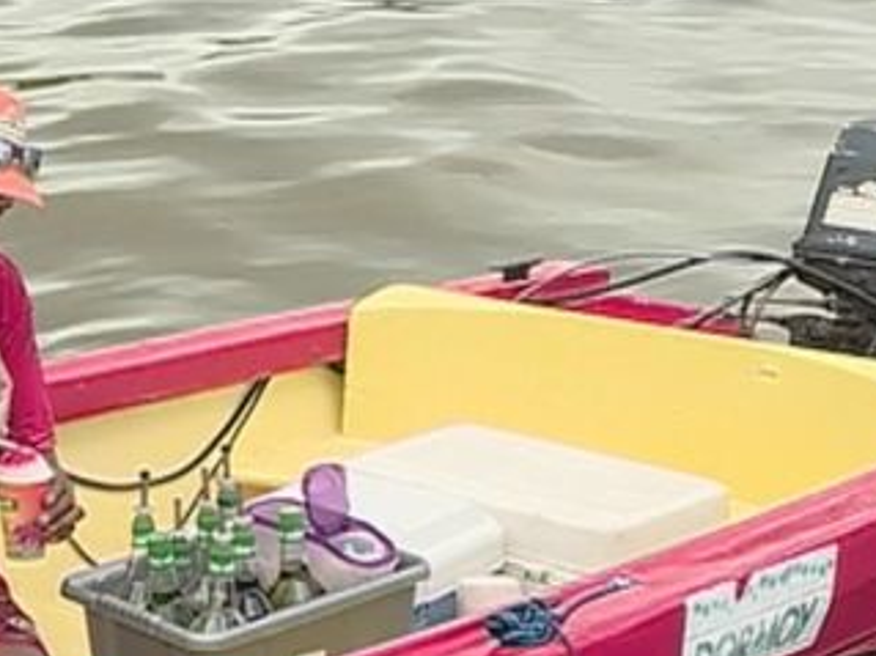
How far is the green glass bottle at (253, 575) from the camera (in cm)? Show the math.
Opposite edges: (236, 517), (257, 620)
True size: about 17.4 cm
Apparent size = sqrt((257 - 236)^2 + (620 - 517)^2) = 105 px
Focal length: about 2920 px
Distance from the camera = focal length * true size / apparent size = 2920 * 17.4 / 105 = 483.9 cm
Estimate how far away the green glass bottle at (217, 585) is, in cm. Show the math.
Opposite edges: (217, 538), (217, 632)
True size: about 15.3 cm
Apparent size = 632 - 538 = 94 px
Distance from the camera = focal length * true size / apparent size = 2920 * 15.3 / 94 = 475.3 cm
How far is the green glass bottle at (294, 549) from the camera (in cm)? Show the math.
Opposite edges: (281, 506), (298, 604)
True size: about 16.7 cm
Apparent size = sqrt((298 - 281)^2 + (604 - 506)^2) = 99 px
Distance from the camera = focal length * true size / apparent size = 2920 * 16.7 / 99 = 492.6 cm
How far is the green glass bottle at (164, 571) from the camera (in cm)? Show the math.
Opposite edges: (162, 531), (166, 606)
True size: about 12.3 cm
Apparent size = sqrt((166 - 162)^2 + (606 - 531)^2) = 75 px
Distance from the camera = focal length * true size / apparent size = 2920 * 12.3 / 75 = 478.9 cm
